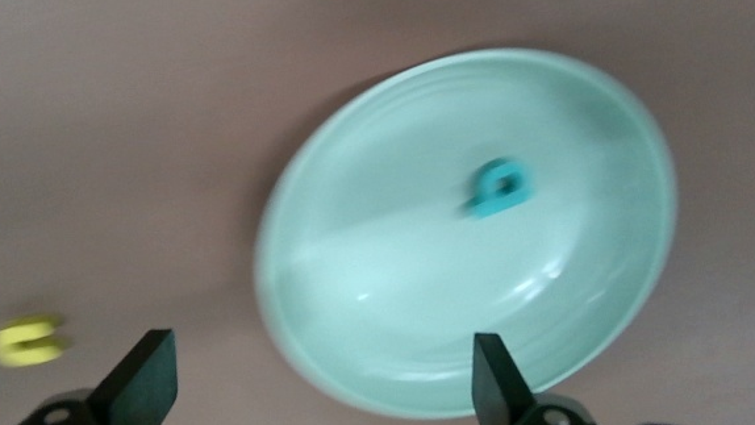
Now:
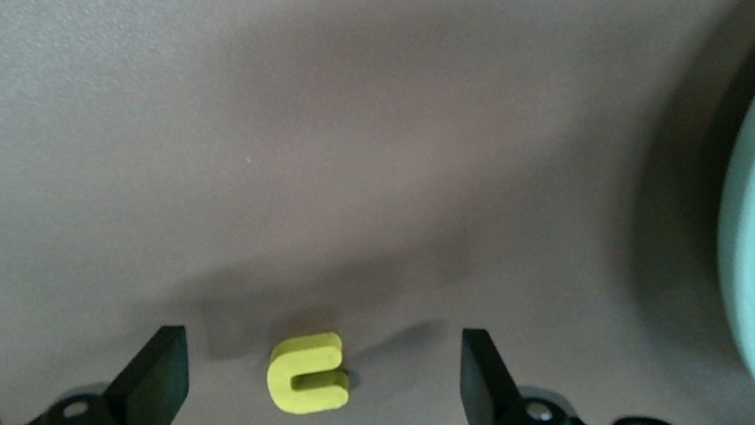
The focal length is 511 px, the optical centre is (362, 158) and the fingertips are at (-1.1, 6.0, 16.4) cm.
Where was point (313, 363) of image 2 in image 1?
[32, 333]
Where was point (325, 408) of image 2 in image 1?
[37, 362]
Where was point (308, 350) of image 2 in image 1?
[29, 325]
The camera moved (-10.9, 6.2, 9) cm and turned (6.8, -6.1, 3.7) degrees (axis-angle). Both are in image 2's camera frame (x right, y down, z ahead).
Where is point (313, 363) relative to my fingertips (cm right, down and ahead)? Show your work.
Match in image 1: (32, 333)
Lens distortion: small
Corrected for the turn = (32, 333) rotated by (-6.8, 6.1, -3.7) degrees = (104, 410)
Disparity in x = 104 - 313 = -209 px
Pixels from centre = 104 - 362 = -258 px
Depth = (focal length * move right - pixels from centre * move ahead) / disparity = (511 * (-10.9) - (-258) * 9) / (-209) = (-5569.9 - (-2322)) / (-209) = -3247.9 / (-209) = 15.5 cm
Right of the camera = (x - centre x) * depth / focal length = (313 - 362) * 15.5 / 511 = -1.5 cm
Down from the camera = (y - centre y) * depth / focal length = (363 - 158) * 15.5 / 511 = 6.2 cm
Offset = (right, down, depth) - fingertips = (-1.5, 6.2, 15.5) - (-1.1, 6.0, 16.4) = (-0.4, 0.2, -0.9) cm
Between the fingers? yes
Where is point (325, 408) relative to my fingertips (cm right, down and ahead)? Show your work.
Match in image 1: (37, 362)
Lens distortion: small
Corrected for the turn = (37, 362) rotated by (-6.8, 6.1, -3.7) degrees = (108, 441)
Disparity in x = 108 - 325 = -217 px
Pixels from centre = 108 - 362 = -254 px
Depth = (focal length * move right - pixels from centre * move ahead) / disparity = (511 * (-10.9) - (-254) * 9) / (-217) = (-5569.9 - (-2286)) / (-217) = -3283.9 / (-217) = 15.1 cm
Right of the camera = (x - centre x) * depth / focal length = (325 - 362) * 15.1 / 511 = -1.1 cm
Down from the camera = (y - centre y) * depth / focal length = (408 - 158) * 15.1 / 511 = 7.4 cm
Offset = (right, down, depth) - fingertips = (-1.1, 7.4, 15.1) - (-1.1, 6.0, 16.4) = (0.0, 1.4, -1.3) cm
Between the fingers? maybe
